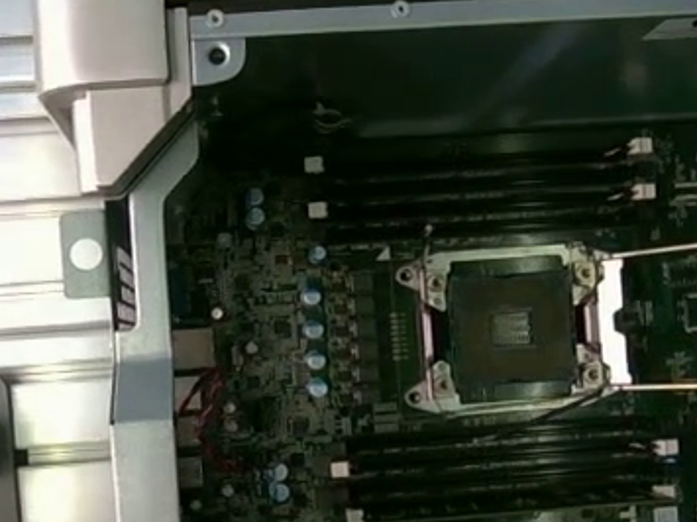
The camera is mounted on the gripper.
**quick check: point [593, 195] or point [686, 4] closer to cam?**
Point [686, 4].

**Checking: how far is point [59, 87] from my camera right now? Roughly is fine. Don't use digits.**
Two hundred six millimetres.

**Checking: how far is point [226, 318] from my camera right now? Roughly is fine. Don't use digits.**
Three hundred fifty millimetres.

